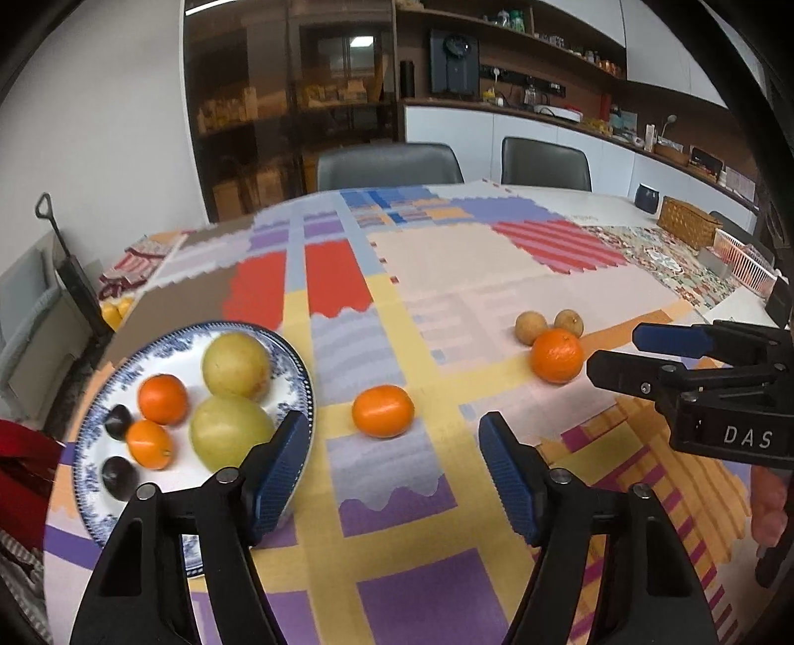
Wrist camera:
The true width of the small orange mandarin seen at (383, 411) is 3.6 cm.
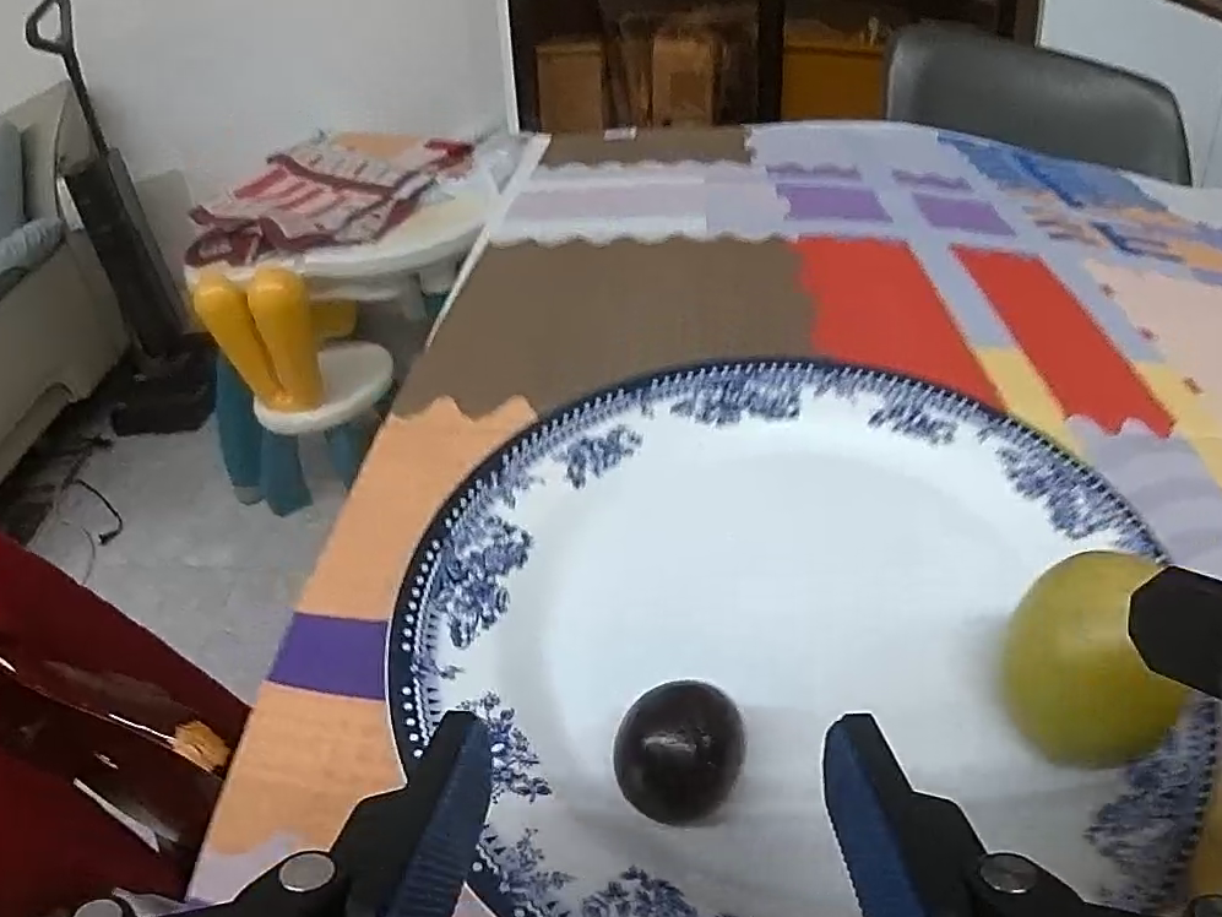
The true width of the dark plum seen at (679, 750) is 2.6 cm.
